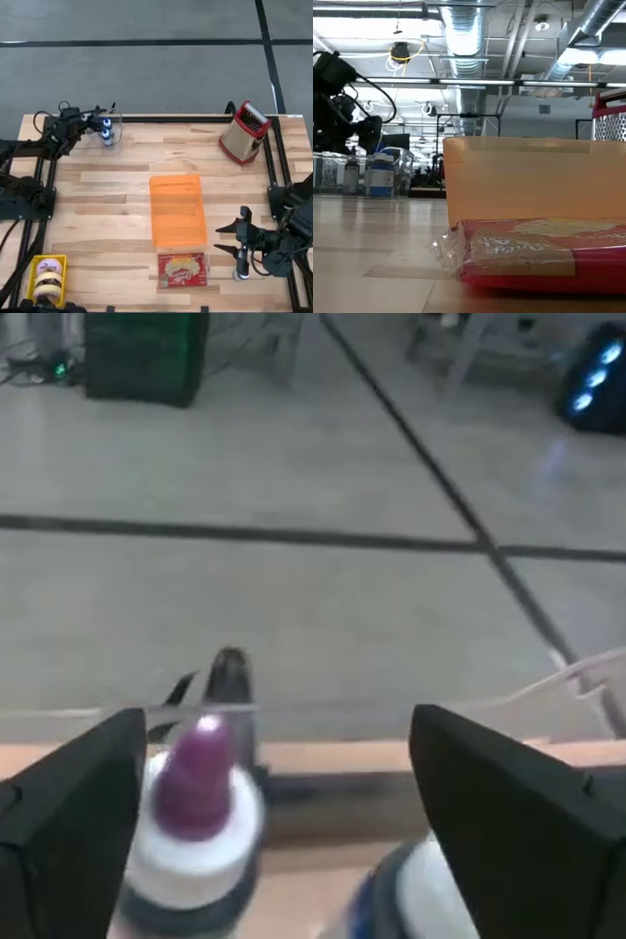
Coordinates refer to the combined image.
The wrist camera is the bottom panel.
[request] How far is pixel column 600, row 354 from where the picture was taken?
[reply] Roughly 311.5 centimetres.
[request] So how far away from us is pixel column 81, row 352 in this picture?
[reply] About 242.8 centimetres from the camera.
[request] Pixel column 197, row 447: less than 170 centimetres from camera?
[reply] no
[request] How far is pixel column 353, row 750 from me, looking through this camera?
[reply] About 23.0 centimetres.
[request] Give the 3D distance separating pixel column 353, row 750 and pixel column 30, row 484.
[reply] approx 196.8 centimetres
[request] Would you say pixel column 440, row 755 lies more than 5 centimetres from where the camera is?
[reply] yes
